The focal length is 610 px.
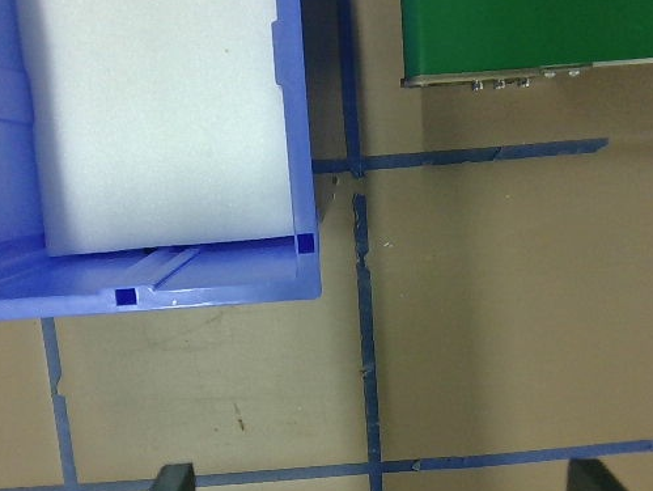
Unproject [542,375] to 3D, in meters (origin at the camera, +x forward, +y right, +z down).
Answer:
(0.467, 0.168, 0.101)

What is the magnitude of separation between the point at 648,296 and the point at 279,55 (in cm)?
33.7

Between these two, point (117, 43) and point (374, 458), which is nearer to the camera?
point (117, 43)

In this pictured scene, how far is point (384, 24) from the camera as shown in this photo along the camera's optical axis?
16.92 inches

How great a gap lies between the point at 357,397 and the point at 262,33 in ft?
0.902

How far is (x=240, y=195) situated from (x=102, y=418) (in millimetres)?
215

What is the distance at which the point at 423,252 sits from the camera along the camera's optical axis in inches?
17.85

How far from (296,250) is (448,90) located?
195 millimetres

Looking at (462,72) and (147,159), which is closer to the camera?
(462,72)

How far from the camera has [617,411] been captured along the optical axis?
1.545 ft

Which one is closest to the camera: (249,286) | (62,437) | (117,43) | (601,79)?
(249,286)

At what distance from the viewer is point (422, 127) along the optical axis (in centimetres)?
44.0

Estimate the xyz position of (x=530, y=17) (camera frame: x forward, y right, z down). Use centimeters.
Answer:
(36.1, 12.1, -13.5)

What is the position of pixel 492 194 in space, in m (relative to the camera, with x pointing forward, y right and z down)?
(0.447, 0.123, -0.038)

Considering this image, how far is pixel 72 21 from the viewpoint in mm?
398

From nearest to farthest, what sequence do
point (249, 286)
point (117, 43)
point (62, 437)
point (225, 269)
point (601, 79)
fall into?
point (249, 286), point (225, 269), point (117, 43), point (601, 79), point (62, 437)

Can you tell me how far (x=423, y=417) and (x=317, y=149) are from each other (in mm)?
222

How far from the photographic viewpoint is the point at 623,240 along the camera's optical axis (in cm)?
45.1

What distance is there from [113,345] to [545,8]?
0.380m

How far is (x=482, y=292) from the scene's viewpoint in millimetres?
458

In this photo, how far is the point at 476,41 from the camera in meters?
0.363

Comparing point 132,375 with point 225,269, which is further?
point 132,375

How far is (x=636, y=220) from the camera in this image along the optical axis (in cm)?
44.9
